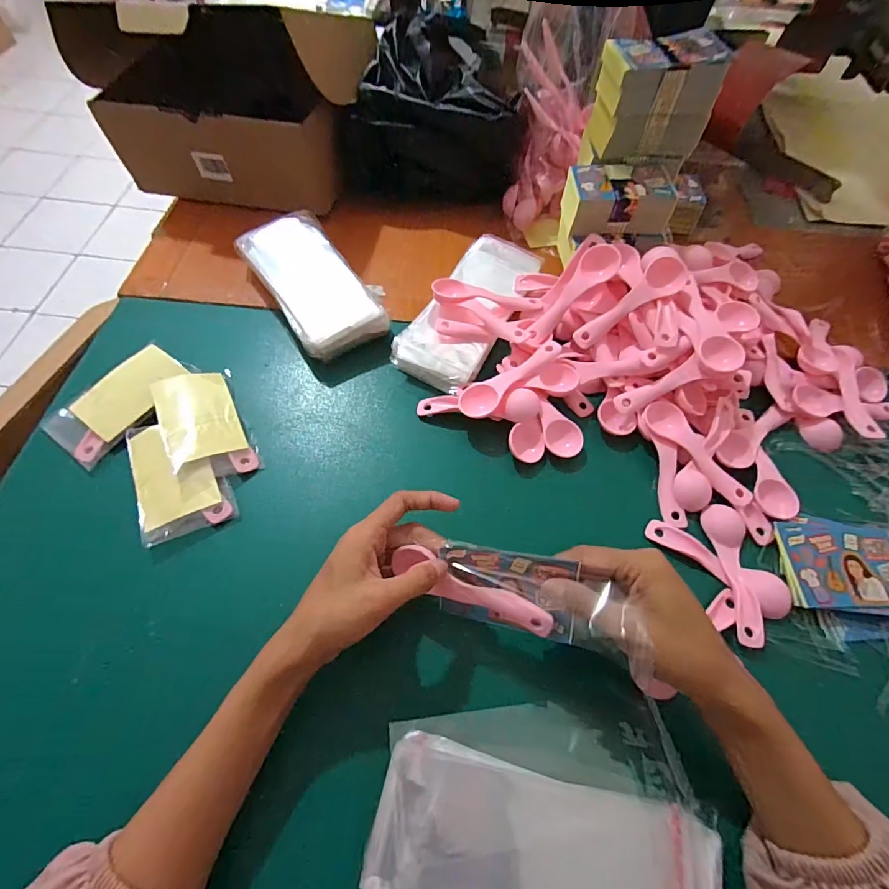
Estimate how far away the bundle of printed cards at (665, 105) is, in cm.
42.5
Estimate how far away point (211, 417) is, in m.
0.39
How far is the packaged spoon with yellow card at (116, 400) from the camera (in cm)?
41.0
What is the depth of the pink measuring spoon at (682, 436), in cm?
39.6
